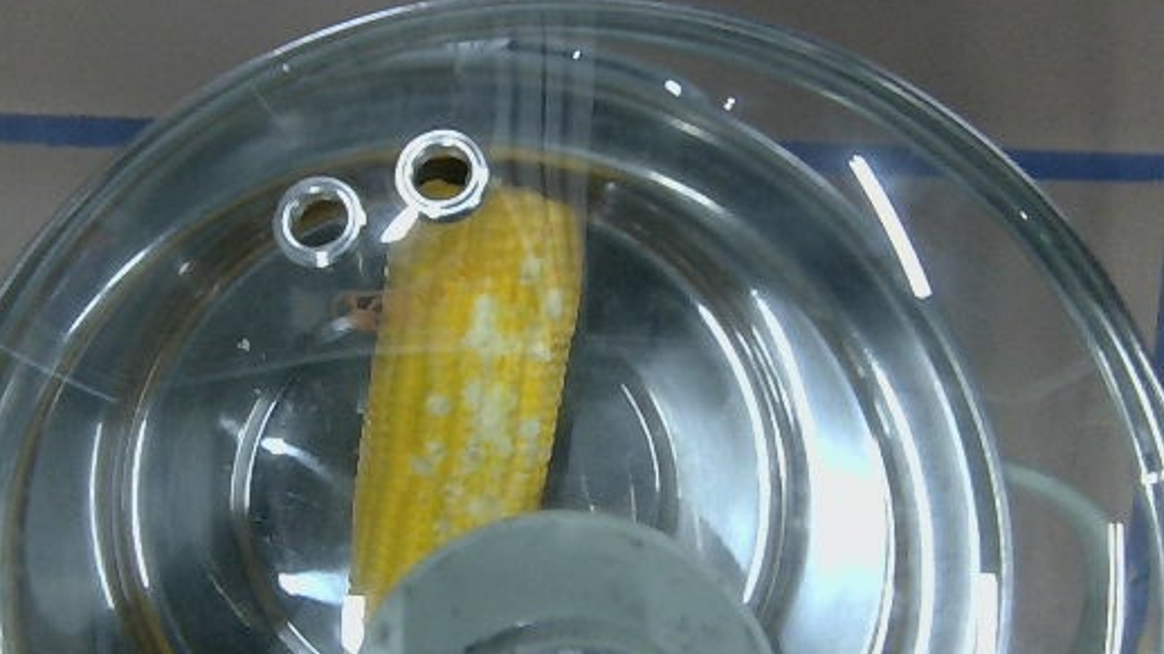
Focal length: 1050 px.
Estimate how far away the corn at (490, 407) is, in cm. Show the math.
True size ≈ 4.9 cm
Edge pixels: (369, 388), (558, 419)
Apparent size = √((558 - 369)² + (419 - 388)²) = 192 px
Depth = focal length × true size / apparent size = 1050 × 4.9 / 192 = 26.8 cm
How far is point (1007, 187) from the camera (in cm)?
19.9
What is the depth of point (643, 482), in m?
0.290
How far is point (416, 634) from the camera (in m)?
0.158
